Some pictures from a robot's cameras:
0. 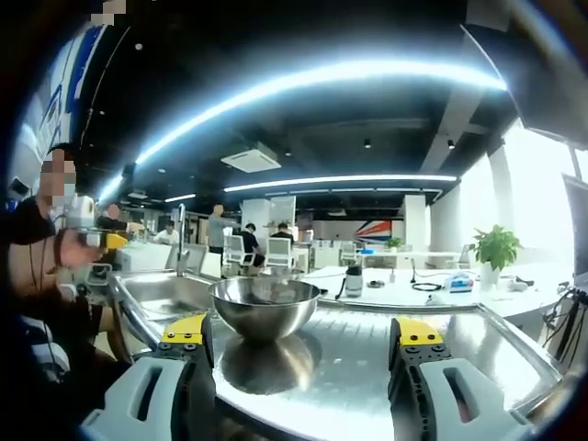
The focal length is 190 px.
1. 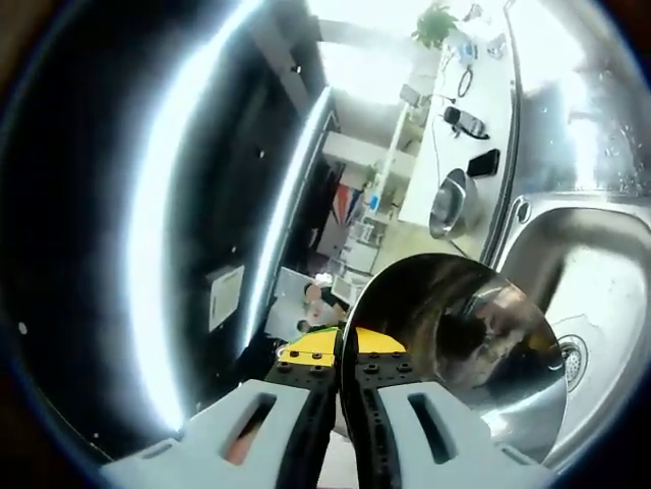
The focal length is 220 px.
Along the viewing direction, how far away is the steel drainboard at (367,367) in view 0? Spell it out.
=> Twenty-one centimetres.
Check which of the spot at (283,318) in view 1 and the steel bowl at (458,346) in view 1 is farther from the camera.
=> The spot at (283,318) in view 1.
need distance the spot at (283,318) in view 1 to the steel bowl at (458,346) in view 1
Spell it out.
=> Four hundred sixty-six centimetres.
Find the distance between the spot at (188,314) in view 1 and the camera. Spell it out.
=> Two hundred twenty-five centimetres.
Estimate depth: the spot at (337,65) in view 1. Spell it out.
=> Three hundred fifty-three centimetres.
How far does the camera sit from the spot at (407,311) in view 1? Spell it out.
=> Sixteen centimetres.
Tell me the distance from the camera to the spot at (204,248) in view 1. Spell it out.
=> Two hundred forty-three centimetres.
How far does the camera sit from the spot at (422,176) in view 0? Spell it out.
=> Three hundred ninety-one centimetres.
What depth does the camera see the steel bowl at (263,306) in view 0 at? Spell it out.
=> Twenty-four centimetres.
